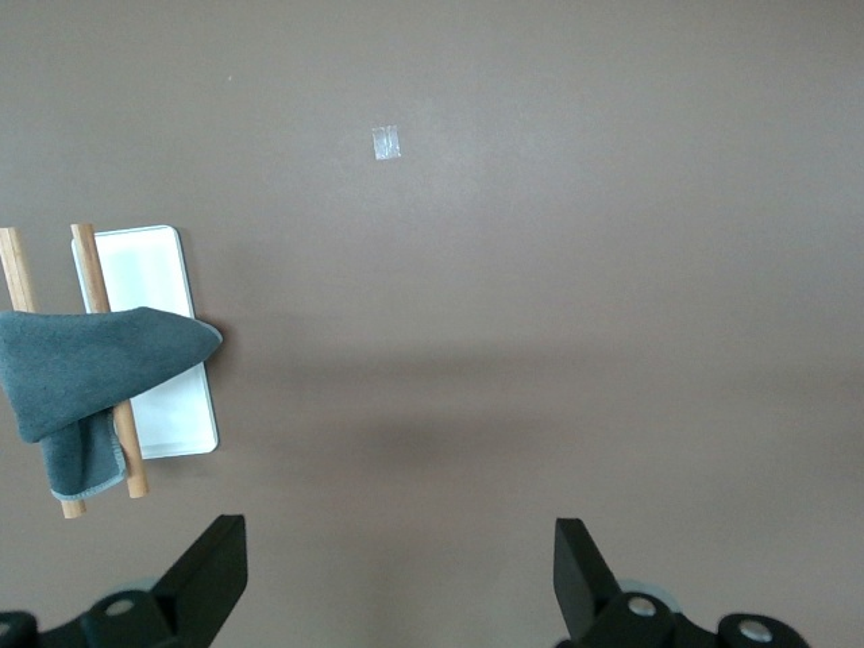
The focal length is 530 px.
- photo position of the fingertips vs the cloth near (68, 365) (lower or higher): Lower
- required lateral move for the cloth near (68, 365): Left
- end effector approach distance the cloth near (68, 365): 9.7 in
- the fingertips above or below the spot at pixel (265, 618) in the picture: Above
